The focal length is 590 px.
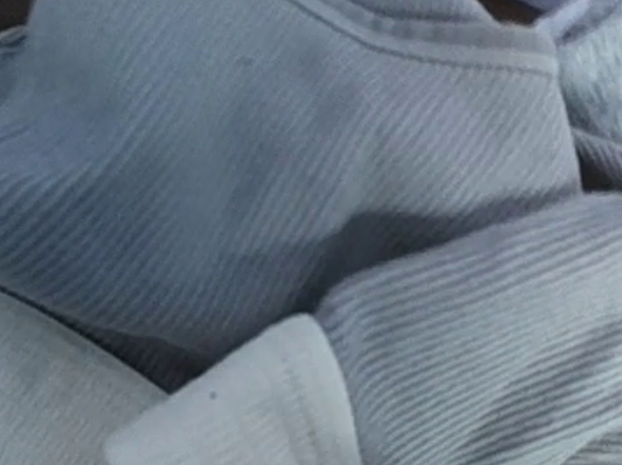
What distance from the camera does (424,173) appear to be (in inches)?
3.49

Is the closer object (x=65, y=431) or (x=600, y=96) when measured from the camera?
(x=65, y=431)

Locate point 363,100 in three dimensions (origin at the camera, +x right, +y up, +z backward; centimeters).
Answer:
(0.8, 2.0, -8.9)

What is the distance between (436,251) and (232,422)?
38 mm

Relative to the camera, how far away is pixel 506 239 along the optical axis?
0.274 ft

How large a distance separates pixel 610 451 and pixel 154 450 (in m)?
0.072

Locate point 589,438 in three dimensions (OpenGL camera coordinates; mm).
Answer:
(44, -32, -81)

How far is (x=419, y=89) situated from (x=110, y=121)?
0.048m

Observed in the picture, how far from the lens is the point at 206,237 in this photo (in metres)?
0.084

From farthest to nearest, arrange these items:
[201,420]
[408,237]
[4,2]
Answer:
[4,2]
[408,237]
[201,420]

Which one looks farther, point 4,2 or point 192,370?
point 4,2

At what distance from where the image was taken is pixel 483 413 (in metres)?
0.080

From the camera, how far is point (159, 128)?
83 millimetres

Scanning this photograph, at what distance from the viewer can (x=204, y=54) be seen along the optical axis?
86 mm

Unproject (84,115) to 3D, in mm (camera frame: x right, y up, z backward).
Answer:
(-33, 17, -81)

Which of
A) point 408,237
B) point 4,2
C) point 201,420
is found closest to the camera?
point 201,420

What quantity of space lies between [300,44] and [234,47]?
10 mm

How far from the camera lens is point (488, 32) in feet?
0.301

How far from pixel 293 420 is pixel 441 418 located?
0.070 feet

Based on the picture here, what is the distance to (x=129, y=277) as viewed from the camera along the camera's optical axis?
81mm

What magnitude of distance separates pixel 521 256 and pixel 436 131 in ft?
0.078

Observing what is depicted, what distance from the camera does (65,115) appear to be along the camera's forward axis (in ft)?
0.264
